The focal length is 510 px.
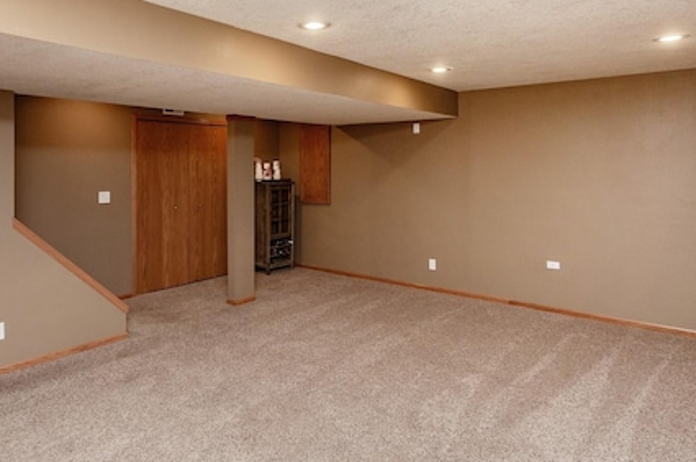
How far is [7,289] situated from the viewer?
344cm

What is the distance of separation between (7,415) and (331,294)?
11.7ft

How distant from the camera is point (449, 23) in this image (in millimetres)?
3037

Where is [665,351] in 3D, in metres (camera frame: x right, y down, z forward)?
(2.44, 0.92, 4.45)

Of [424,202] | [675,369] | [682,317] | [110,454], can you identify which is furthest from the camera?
[424,202]

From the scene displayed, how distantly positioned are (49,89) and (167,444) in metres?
2.50

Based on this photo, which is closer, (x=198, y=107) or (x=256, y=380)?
(x=256, y=380)

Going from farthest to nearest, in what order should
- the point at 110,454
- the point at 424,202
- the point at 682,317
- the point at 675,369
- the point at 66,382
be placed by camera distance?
the point at 424,202, the point at 682,317, the point at 675,369, the point at 66,382, the point at 110,454

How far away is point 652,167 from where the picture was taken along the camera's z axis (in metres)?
4.92

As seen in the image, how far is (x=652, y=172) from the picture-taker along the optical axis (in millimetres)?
4919

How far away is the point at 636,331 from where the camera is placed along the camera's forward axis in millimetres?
4948

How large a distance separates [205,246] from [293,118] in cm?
203

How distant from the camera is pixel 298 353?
160 inches

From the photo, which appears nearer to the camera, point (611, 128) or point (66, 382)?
point (66, 382)

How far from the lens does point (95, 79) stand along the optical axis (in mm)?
2978

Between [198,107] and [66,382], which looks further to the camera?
[198,107]

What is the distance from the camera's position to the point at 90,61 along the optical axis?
249 centimetres

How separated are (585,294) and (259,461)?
12.7 ft

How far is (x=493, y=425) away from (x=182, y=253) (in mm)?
4182

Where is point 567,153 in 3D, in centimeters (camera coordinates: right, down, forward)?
(210, -77, 529)

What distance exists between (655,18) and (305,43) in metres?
2.04

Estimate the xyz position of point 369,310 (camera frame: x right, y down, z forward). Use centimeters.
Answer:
(19, 79, 533)

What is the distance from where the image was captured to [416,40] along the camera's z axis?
3.39 metres
